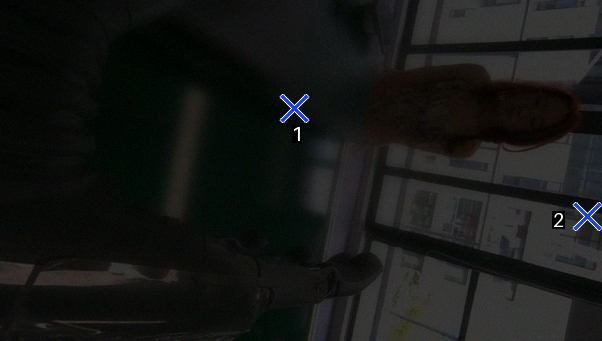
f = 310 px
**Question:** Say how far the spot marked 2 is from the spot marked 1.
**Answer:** 2.71 m

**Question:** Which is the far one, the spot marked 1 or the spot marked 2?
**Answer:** the spot marked 2

